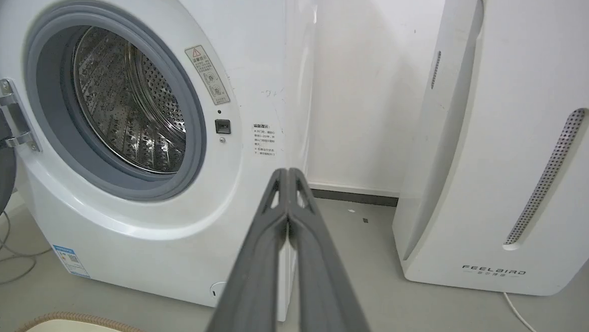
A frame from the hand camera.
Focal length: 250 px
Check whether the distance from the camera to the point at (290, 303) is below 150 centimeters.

yes

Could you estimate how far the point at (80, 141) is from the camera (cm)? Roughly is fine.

about 48 centimeters

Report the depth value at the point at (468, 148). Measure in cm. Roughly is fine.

about 46 centimeters

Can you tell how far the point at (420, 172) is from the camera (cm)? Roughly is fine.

about 61 centimeters

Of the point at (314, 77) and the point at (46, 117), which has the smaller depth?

the point at (46, 117)

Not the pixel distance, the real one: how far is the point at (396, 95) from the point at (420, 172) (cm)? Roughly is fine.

about 29 centimeters

